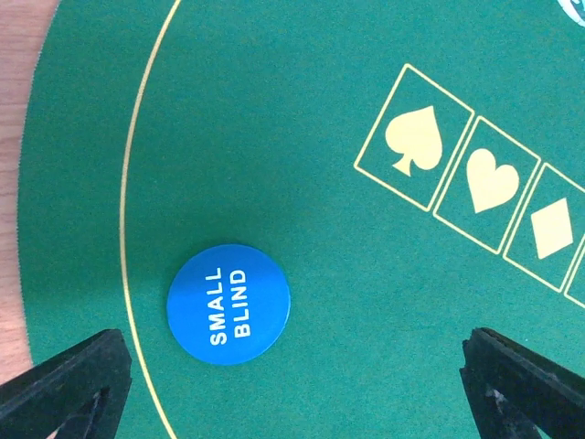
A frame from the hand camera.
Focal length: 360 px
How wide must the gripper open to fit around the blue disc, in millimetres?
49 mm
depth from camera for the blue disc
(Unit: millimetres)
143 mm
